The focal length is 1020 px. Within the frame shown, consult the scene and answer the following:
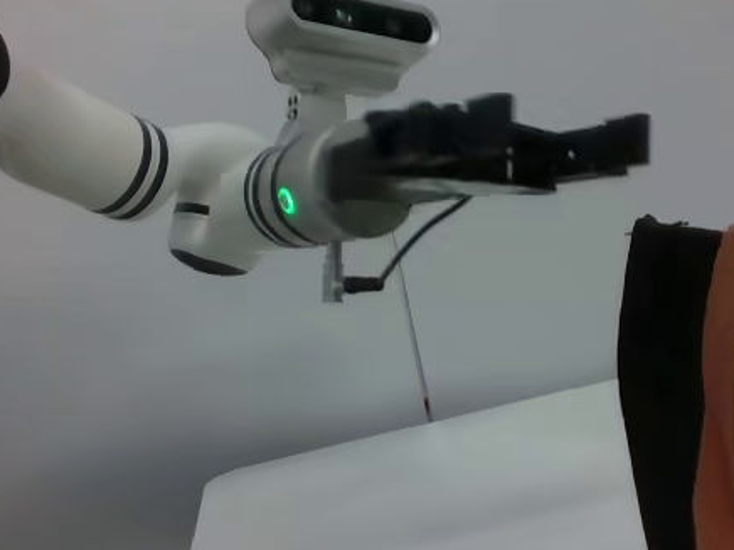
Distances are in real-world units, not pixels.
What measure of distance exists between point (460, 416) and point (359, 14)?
0.459m

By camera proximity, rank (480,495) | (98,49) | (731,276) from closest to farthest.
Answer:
(731,276)
(480,495)
(98,49)

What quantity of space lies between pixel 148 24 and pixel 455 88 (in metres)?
0.245

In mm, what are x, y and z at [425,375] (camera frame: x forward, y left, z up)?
(862, -49, -86)

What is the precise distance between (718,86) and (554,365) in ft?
0.900

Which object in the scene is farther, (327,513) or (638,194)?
(638,194)

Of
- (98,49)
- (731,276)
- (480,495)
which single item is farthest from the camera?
(98,49)

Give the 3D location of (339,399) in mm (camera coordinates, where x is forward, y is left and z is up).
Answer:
(857, 23, -105)

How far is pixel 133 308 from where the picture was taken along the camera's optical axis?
829mm

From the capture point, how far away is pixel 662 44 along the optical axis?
0.844 meters

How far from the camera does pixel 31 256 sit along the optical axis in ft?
2.678

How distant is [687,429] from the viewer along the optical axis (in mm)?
298

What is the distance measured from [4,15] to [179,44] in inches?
5.07

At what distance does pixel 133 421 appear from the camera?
33.12 inches

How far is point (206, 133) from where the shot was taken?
0.581m

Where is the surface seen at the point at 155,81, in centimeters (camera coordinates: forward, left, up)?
(80.8, 16.4, 15.1)

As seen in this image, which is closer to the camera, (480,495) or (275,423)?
(480,495)

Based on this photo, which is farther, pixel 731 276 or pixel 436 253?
pixel 436 253

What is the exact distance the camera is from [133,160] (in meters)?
0.547

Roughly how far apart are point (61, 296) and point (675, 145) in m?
0.520

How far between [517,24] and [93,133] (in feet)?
1.373

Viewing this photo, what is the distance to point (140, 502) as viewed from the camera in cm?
85.1

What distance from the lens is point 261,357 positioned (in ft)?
2.774
